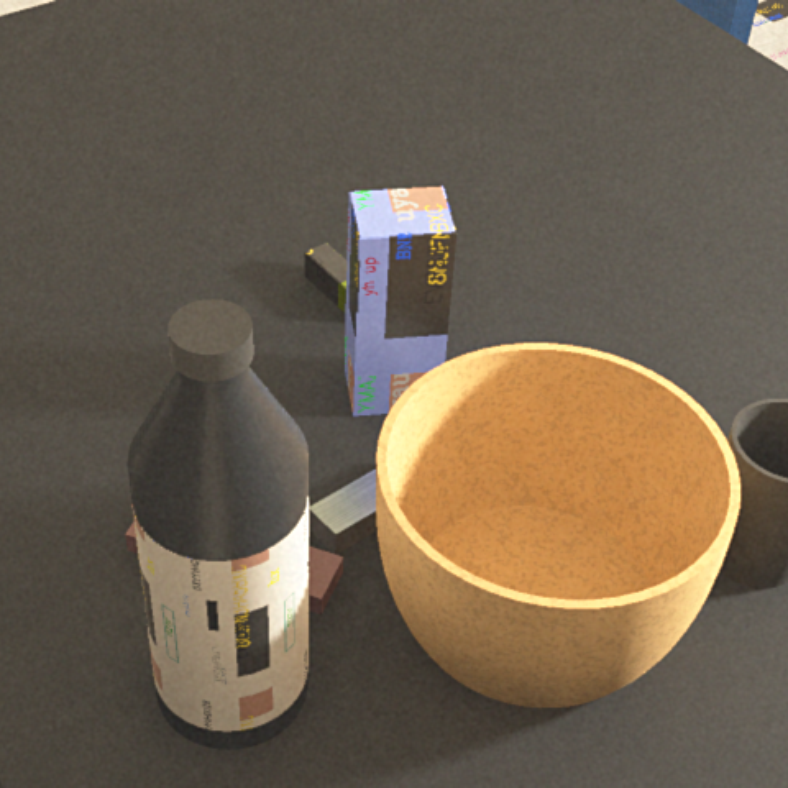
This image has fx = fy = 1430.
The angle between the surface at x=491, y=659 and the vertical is 8°.
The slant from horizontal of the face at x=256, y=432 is 63°.
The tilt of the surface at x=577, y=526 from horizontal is 1°.
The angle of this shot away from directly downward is 46°.
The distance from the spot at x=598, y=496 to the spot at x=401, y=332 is 0.133 m.
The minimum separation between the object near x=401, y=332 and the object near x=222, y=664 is 0.150 m.
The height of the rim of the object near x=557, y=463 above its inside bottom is 0.094 m.
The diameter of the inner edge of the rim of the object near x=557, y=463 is 0.151 m.
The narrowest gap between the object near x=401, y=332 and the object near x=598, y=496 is 0.058 m.
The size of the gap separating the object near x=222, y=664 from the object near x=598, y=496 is 0.038 m.
